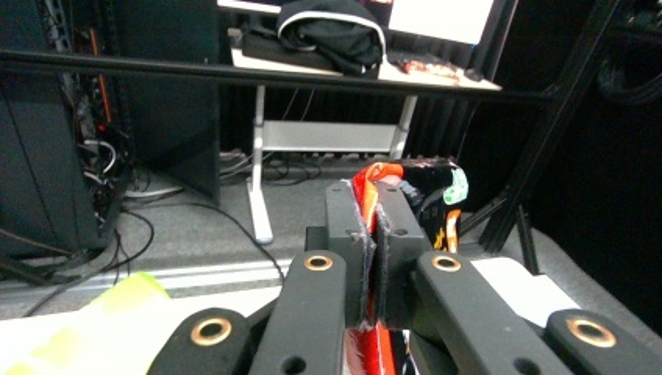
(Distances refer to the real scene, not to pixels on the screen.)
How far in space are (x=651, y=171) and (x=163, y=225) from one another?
177.1 centimetres

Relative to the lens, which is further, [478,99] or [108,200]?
[108,200]

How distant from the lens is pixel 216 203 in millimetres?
1418

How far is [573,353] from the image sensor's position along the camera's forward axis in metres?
0.050

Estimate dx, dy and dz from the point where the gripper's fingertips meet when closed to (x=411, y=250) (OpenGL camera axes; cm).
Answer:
(0.9, -0.7, 3.5)

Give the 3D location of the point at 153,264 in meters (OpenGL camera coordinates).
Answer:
(-0.650, -0.283, -1.236)

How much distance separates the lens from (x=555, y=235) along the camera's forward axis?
140.8 cm

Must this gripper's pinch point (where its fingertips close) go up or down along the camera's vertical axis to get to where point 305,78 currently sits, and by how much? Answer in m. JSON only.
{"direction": "up", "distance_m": 0.310}

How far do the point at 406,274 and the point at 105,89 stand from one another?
1.688m

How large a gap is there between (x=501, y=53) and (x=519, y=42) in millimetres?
67

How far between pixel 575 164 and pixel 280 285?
1.212 m

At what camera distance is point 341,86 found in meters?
0.985

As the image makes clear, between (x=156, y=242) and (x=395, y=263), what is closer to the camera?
(x=395, y=263)

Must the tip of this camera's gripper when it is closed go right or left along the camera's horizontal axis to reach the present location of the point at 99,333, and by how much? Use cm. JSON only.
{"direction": "left", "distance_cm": 12.9}

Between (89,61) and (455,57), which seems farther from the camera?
(455,57)

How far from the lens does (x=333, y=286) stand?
0.062 m

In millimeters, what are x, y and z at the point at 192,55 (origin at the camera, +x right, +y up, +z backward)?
(-478, 457, -1166)

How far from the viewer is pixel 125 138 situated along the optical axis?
1.466m

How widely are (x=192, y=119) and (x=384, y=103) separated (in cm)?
96.2

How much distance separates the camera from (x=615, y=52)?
112.5cm

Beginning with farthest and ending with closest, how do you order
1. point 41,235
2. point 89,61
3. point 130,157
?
point 130,157, point 41,235, point 89,61

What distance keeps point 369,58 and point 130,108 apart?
3.545ft

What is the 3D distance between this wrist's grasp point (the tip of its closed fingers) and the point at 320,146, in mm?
1596

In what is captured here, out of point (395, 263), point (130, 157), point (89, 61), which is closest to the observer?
point (395, 263)

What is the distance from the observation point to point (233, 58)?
3.364 feet

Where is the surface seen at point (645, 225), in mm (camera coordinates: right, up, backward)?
(1027, -124, -1098)

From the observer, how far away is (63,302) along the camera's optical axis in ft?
3.502
